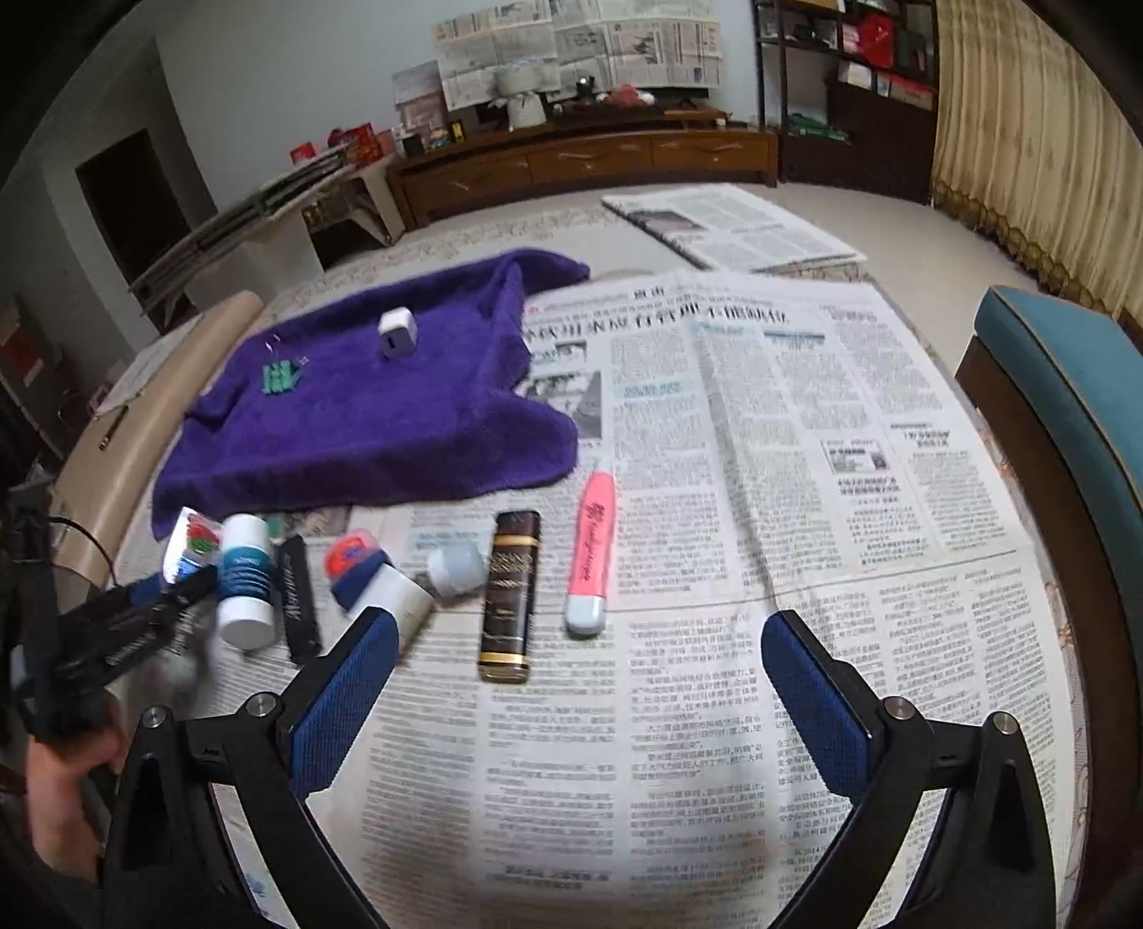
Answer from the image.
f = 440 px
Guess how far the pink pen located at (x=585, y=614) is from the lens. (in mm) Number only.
173
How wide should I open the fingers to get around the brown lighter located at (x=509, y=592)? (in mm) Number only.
21
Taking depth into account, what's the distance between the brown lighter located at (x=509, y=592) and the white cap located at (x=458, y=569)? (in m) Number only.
0.025
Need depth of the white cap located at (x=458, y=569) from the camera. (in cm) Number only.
18.5
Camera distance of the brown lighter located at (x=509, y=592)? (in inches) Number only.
7.2
